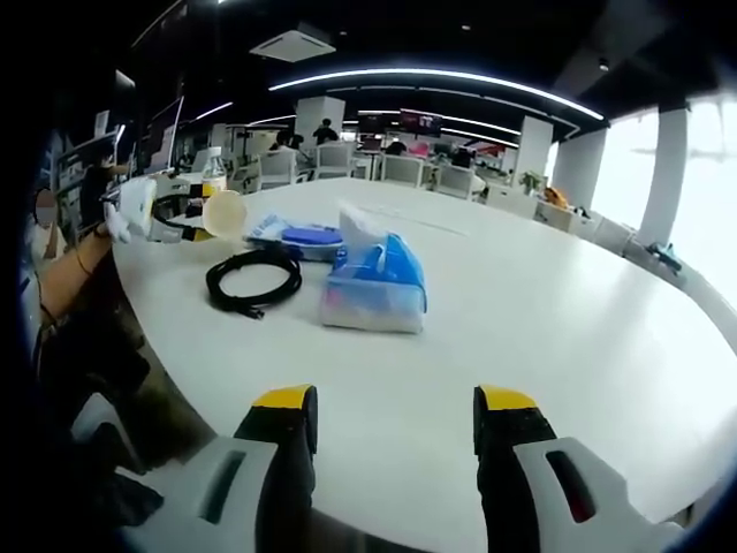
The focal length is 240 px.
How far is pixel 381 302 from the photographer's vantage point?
229 millimetres

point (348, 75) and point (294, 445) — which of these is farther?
point (348, 75)

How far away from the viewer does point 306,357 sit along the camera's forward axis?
0.642 feet

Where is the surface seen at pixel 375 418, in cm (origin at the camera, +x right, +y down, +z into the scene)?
(-0.9, 9.8, 15.6)

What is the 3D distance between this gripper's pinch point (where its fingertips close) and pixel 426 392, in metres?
0.07

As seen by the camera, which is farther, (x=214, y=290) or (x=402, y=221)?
(x=402, y=221)

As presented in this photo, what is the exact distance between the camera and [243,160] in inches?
160.91

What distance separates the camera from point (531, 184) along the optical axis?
306.2 cm

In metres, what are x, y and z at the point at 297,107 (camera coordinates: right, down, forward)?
(-2.098, -4.046, 4.284)

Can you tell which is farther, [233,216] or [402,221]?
[402,221]

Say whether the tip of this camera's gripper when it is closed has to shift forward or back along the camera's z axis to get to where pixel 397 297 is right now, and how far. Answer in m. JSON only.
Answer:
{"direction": "forward", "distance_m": 0.100}

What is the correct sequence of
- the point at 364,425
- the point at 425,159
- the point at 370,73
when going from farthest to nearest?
the point at 370,73
the point at 425,159
the point at 364,425

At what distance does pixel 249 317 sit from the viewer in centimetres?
22.5

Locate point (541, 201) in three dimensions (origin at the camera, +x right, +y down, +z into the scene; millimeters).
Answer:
(2185, -1161, 2838)

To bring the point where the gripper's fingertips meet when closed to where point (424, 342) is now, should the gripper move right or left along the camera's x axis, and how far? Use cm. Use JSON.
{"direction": "right", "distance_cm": 2.4}

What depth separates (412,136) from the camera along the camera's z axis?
11.547 ft

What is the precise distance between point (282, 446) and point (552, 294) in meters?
0.44

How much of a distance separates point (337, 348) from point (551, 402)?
0.683 ft

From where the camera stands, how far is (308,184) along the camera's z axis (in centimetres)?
95.4

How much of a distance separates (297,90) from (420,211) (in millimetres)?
5903

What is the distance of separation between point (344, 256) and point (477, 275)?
212mm

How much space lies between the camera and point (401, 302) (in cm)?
22.9

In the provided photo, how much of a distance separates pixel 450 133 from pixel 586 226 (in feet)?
11.83

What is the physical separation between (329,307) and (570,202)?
17.595 ft

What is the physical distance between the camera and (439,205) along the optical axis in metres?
0.84

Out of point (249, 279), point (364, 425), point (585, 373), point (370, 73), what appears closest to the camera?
point (364, 425)

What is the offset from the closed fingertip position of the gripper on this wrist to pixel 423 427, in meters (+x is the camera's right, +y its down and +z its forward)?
(0.014, 0.050, 0.025)
